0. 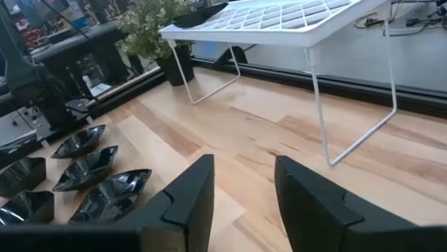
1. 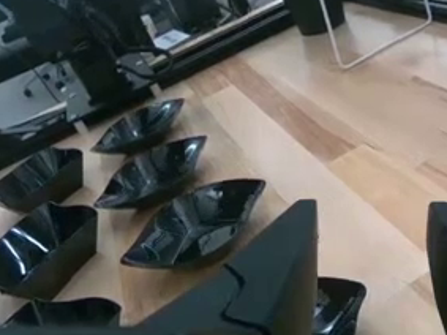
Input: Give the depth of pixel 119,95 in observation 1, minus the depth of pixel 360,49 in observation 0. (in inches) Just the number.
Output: -74
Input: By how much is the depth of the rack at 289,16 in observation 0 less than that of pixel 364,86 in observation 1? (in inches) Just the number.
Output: 7
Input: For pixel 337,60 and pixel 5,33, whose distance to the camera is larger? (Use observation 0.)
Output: pixel 337,60
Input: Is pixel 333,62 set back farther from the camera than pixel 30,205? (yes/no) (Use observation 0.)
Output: yes
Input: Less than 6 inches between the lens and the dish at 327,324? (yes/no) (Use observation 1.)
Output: no
